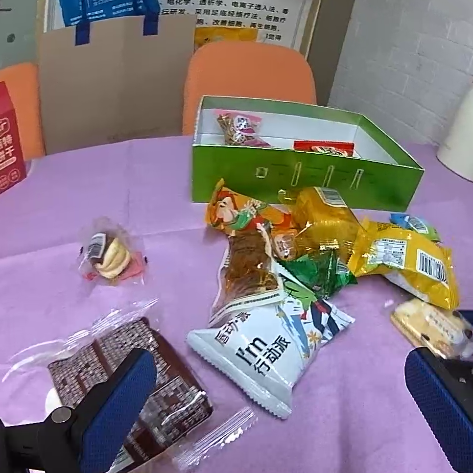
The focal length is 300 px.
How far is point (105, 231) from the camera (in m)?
0.214
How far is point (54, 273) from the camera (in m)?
0.214
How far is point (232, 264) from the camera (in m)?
0.234
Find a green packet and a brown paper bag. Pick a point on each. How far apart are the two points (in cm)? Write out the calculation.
Green packet: pixel (321, 271), depth: about 23.3 cm
Brown paper bag: pixel (114, 88), depth: about 58.4 cm
Offset across the image: about 63.7 cm
Depth offset = 58.4 - 23.3 = 35.1 cm
Distance = sqrt(offset across the image^2 + depth offset^2) = sqrt(63.7^2 + 35.1^2) = 72.7 cm
